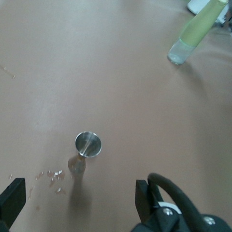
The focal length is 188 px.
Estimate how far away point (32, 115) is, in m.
0.46
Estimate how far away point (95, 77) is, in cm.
58.1
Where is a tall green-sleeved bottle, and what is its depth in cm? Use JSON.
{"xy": [193, 34], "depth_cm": 63.0}
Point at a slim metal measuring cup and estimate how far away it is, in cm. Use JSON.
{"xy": [88, 144], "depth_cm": 34.1}
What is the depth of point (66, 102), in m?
0.51
